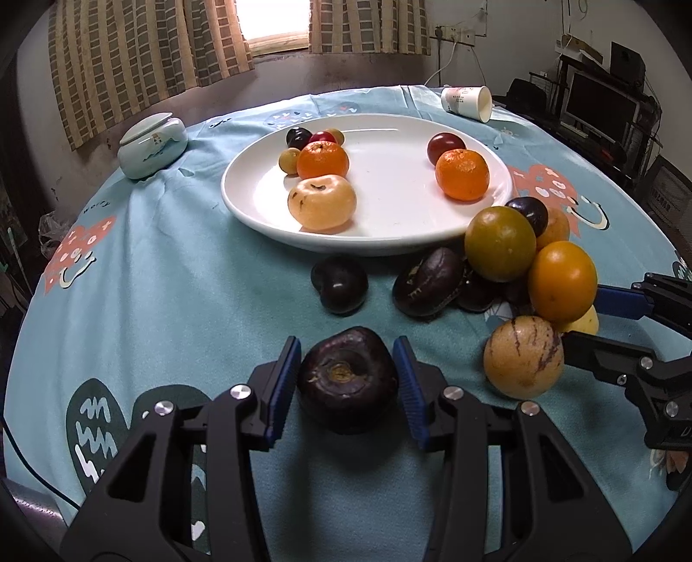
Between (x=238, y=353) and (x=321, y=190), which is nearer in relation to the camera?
(x=238, y=353)

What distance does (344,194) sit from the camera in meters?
0.166

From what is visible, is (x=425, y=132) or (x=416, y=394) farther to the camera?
(x=425, y=132)

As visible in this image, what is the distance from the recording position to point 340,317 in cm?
14.5

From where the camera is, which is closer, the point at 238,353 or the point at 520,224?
the point at 520,224

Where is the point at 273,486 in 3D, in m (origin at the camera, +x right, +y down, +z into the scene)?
(-0.031, 0.093, 0.086)

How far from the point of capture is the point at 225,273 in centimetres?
17.1

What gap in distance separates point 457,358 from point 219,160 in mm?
346

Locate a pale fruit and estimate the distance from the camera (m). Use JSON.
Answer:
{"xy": [322, 202], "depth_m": 0.162}

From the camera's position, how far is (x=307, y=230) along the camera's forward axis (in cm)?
17.9

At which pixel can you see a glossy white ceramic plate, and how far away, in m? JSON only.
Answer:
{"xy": [259, 207], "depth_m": 0.202}

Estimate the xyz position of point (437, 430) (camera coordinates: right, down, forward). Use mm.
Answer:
(26, 45, 63)

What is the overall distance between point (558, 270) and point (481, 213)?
0.154ft

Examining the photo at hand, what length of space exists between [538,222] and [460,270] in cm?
6.5

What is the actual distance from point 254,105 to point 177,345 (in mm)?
1032

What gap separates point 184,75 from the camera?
0.547 metres

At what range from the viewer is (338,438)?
4.03 inches

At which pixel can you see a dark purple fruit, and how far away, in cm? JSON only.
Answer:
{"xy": [346, 384], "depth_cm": 9.7}

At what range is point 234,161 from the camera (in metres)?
0.221

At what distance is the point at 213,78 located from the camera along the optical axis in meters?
0.633
